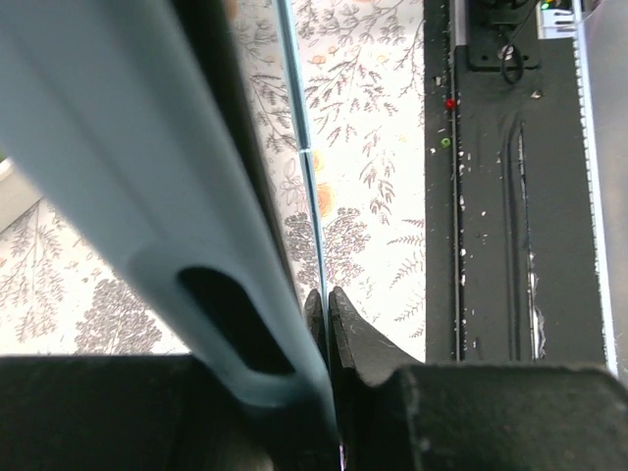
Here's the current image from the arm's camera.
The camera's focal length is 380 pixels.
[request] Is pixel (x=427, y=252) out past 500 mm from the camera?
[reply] Nope.
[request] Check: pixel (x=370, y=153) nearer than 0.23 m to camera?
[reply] Nope.
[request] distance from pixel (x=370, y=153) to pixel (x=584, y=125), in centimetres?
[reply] 21.1
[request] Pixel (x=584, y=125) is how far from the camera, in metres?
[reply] 0.373
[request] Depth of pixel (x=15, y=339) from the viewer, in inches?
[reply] 15.0
